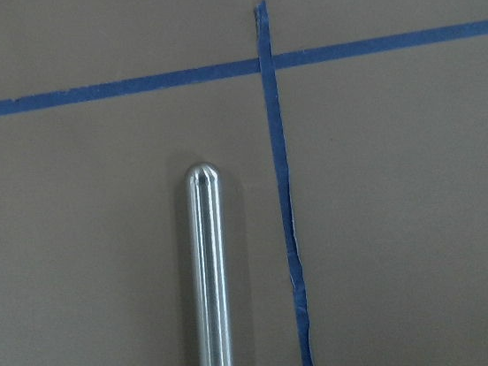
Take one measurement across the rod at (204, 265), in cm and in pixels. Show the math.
Physical span ≈ 2.1 cm
Edges: (193, 266), (224, 264)
Apparent span = √((224 - 193)² + (266 - 264)²) = 31 px
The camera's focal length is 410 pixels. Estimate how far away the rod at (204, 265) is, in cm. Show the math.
Distance = focal length × physical span / apparent span = 410 × 2.1 / 31 = 27.8 cm
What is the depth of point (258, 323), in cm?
29.7
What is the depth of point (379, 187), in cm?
29.2
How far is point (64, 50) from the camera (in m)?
0.264
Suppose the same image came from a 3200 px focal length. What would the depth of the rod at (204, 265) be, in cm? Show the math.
Distance = focal length × physical span / apparent span = 3200 × 2.1 / 31 = 216.8 cm
